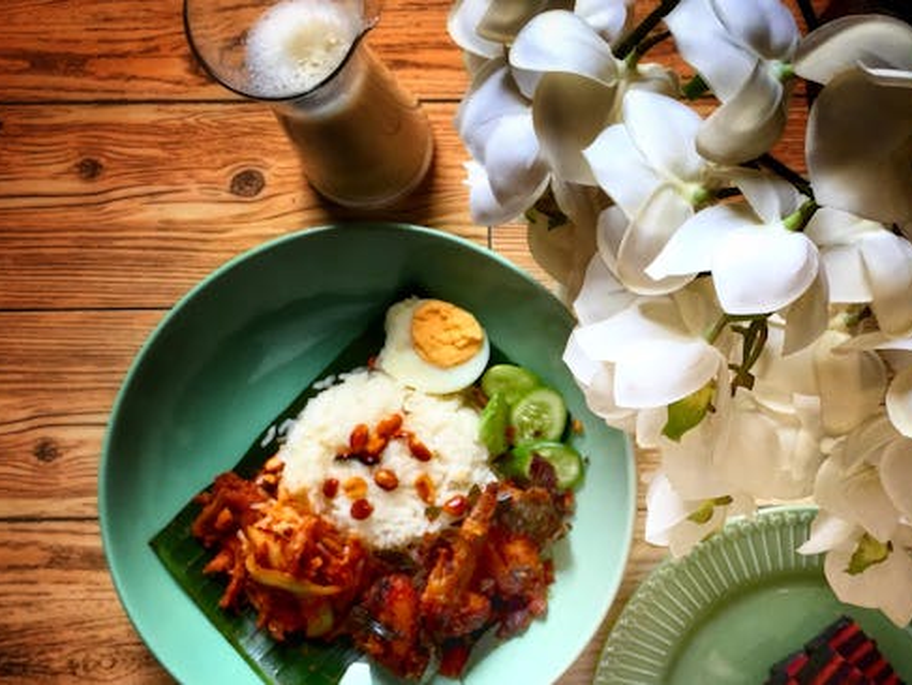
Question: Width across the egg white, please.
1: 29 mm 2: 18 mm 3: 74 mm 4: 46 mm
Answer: 4

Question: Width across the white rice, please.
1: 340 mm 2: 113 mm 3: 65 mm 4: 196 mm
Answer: 2

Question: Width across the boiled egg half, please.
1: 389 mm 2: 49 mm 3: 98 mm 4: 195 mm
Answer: 2

